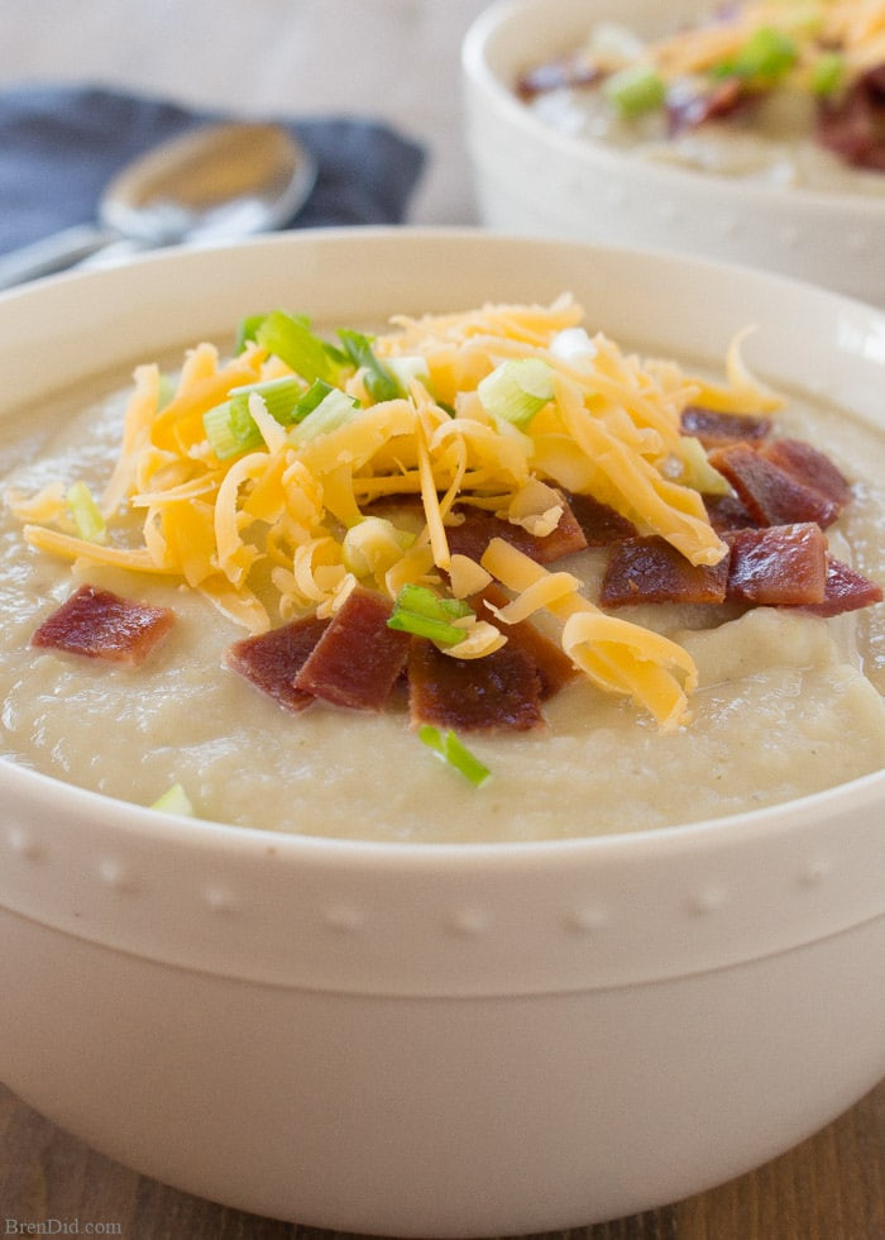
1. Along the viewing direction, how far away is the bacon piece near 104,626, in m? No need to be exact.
Around 0.32 m.
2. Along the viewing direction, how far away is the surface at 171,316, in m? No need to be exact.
Around 0.43 m.
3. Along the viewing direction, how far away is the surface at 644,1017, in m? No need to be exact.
Around 0.27 m.
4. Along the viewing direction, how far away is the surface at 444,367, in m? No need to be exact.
Around 0.35 m.
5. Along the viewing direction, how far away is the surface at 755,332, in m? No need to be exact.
Around 0.43 m.
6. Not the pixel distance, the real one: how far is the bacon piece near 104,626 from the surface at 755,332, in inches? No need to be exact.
Around 6 in.
